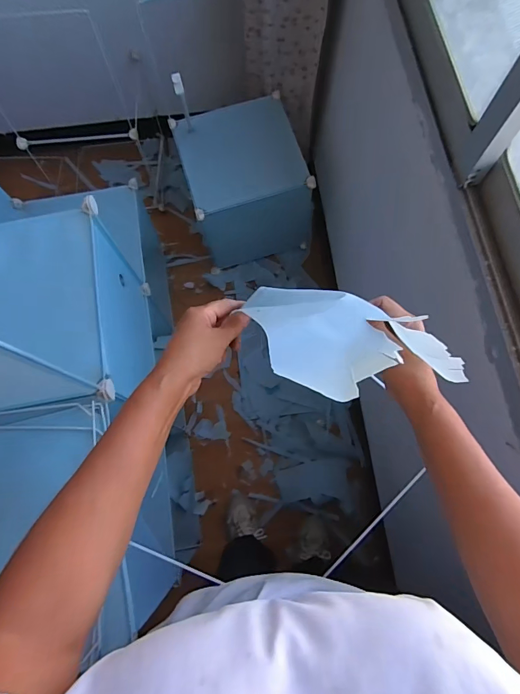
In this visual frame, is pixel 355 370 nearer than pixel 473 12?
Yes

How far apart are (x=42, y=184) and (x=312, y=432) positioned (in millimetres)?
1561

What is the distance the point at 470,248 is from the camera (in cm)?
56.6

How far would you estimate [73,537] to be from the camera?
286mm

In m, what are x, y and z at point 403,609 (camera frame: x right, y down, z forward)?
(0.088, 0.161, 0.241)

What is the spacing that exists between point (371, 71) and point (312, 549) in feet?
4.02

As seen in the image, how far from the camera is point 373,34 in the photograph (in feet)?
2.65

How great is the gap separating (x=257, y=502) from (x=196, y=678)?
1.12 meters

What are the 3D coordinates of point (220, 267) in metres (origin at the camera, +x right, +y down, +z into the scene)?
(-0.143, -0.289, 1.424)

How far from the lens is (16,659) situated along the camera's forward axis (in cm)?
24.0

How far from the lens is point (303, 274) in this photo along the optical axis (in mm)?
1512

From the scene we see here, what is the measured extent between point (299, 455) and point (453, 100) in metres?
1.04

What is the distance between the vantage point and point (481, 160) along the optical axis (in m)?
0.54

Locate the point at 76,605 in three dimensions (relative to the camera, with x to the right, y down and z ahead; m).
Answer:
(-0.126, 0.178, 0.270)

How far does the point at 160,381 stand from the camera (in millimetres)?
346

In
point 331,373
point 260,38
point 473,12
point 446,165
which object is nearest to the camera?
point 331,373

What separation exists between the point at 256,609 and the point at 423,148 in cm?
70.8

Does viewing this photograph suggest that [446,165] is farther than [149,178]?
No

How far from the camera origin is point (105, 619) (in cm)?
51.9

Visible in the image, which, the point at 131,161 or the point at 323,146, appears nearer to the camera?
the point at 323,146

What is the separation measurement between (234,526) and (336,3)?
1.47 meters

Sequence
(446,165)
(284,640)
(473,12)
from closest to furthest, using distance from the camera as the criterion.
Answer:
1. (284,640)
2. (446,165)
3. (473,12)

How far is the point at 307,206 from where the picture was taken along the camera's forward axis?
1309 millimetres
